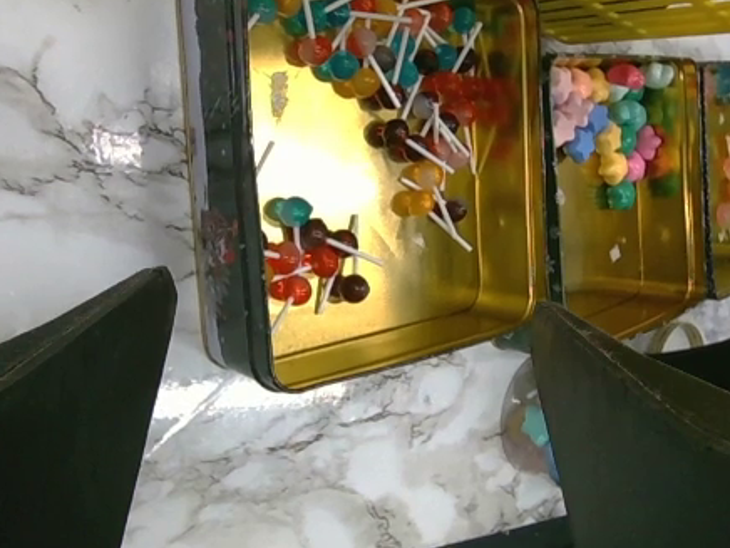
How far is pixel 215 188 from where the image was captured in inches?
10.11

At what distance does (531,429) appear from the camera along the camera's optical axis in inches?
16.49

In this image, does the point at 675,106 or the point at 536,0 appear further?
the point at 675,106

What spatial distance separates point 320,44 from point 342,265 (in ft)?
0.34

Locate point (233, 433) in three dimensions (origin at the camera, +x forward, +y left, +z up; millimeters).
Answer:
(298, 59, -71)

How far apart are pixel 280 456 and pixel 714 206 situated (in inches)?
17.85

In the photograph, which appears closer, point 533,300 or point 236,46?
point 236,46

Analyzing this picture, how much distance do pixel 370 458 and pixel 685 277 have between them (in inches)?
10.65

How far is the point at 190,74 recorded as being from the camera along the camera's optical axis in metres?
0.26

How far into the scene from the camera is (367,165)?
328 millimetres

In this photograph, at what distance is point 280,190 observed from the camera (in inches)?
11.71

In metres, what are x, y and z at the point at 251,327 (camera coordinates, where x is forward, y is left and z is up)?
(0.246, 0.042, -0.020)

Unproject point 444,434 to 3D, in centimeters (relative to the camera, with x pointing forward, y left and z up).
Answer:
(38.2, -4.6, -9.2)

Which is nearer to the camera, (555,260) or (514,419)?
(555,260)

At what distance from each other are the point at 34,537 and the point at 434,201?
271mm

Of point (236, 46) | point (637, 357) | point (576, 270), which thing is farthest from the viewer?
point (576, 270)

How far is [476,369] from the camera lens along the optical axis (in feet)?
1.30

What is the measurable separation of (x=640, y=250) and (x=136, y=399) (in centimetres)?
43.9

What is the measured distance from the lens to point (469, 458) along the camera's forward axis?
397 millimetres

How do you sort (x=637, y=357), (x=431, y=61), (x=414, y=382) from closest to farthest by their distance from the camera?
(x=637, y=357), (x=431, y=61), (x=414, y=382)

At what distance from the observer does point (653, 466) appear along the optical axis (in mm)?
89

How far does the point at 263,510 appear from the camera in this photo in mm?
311

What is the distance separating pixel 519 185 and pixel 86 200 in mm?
215
